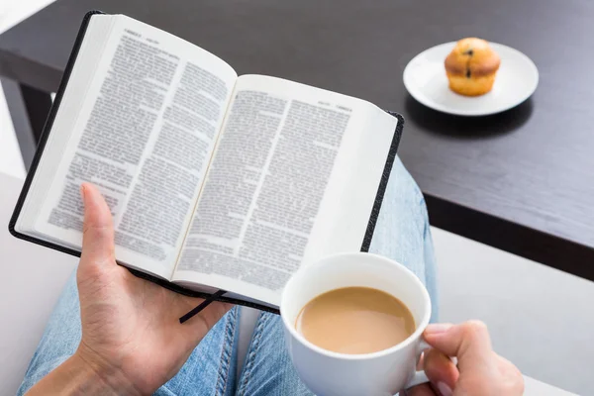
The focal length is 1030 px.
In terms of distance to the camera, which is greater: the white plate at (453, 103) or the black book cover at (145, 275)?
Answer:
I'd go with the white plate.
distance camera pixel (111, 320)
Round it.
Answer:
85cm from the camera.
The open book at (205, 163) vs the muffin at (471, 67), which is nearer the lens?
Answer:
Going with the open book.
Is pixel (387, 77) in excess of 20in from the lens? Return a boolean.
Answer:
True
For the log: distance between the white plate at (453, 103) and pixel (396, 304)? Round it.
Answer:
Around 40cm.
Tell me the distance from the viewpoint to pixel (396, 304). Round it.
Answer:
Approximately 76cm.
